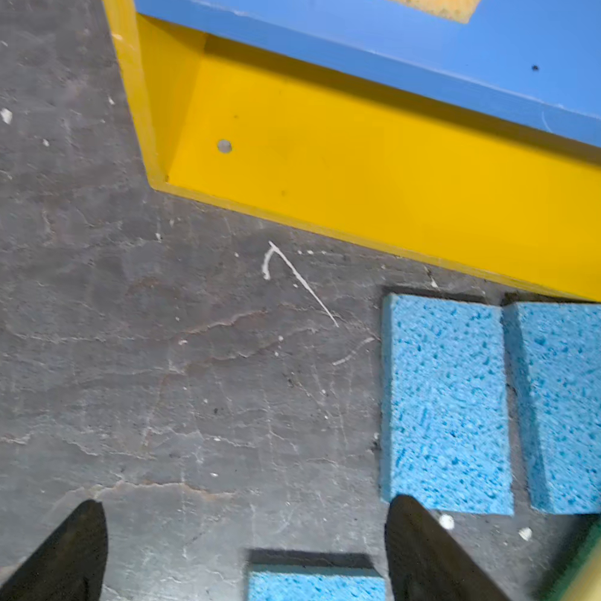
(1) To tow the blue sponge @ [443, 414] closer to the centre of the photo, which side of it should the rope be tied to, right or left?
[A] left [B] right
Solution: [A] left
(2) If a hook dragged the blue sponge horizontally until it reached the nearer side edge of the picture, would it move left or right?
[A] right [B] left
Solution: [A] right
